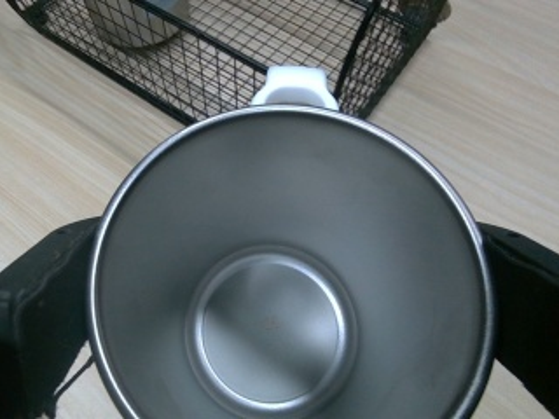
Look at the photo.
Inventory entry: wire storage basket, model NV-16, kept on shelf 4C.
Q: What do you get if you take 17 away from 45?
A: Taking 17 away from 45 leaves 28.
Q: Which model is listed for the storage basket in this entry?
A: The storage basket is listed as model NV-16.
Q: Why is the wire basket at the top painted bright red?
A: It isn't red; it's black.
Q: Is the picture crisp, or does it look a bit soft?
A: It looks a bit soft and grainy rather than crisp.
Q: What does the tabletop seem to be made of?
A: Light wood or wood-look laminate
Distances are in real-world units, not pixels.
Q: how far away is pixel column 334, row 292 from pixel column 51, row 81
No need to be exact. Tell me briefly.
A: Looks like 13 inches.
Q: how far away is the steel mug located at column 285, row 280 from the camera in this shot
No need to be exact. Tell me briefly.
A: 5 inches from the camera.
